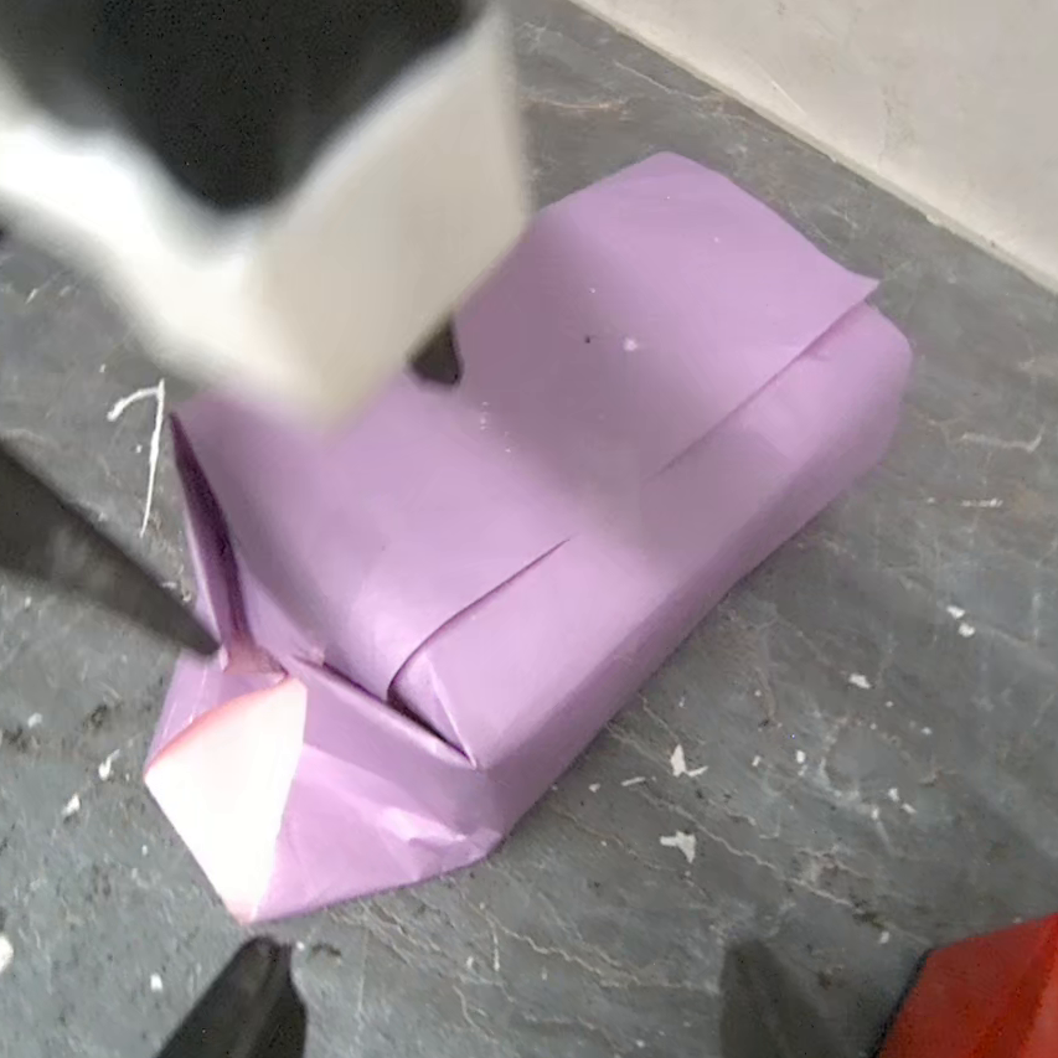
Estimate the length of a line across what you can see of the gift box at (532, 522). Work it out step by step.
Real span ≈ 27.0 cm
Edges: (158, 728), (892, 326)
Span in pixels = √((892 - 158)² + (728 - 326)²) = 837 px
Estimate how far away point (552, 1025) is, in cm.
23.2
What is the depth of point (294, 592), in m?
0.21
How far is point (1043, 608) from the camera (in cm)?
32.5
